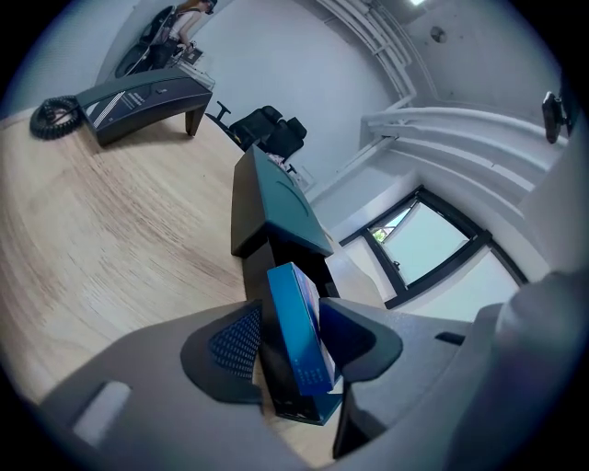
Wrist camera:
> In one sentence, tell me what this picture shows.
A gripper holds a small blue box at a dark, rectangular container on a light wooden desk in a white-walled room.
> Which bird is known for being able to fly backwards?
The hummingbird
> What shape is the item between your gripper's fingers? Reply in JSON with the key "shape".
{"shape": "rectangular box"}
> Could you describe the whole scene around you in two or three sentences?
You are looking across a light wood-grain desk through a wide, round-edged view, with a blue box in your gripper and a dark teal and black container beneath it. A dark arched object with a coiled black cord stands on the desk to the left. Beyond the desk there are black office chairs, a person, white walls with pipes, and a black-framed window.
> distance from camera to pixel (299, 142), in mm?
It's roughly 1925 millimeters from the lens.
